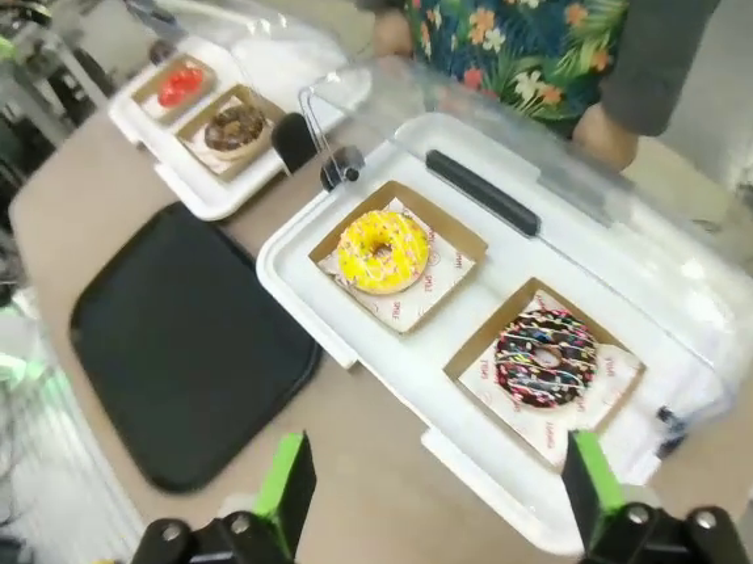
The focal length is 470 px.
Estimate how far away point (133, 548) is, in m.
0.545
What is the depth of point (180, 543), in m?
0.081
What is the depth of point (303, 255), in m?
0.515
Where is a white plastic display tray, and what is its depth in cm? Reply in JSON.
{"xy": [488, 457], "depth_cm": 40.6}
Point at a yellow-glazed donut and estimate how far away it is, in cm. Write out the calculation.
Pixel: (383, 247)
Edge pixels: (339, 253), (428, 253)
Size in pixels = 428 - 339 = 89 px
Actual size ≈ 9.1 cm
Depth = focal length × actual size / size in pixels = 470 × 9.1 / 89 = 48.1 cm
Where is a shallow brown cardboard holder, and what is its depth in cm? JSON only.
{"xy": [447, 227], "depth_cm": 48.9}
